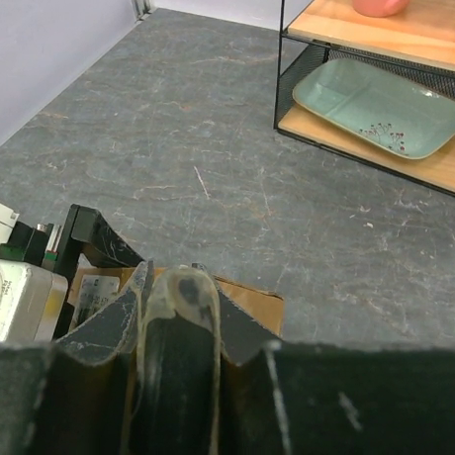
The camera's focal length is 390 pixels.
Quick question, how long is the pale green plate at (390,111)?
It measures roughly 8.6 inches.
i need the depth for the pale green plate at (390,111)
21.5 inches from the camera.
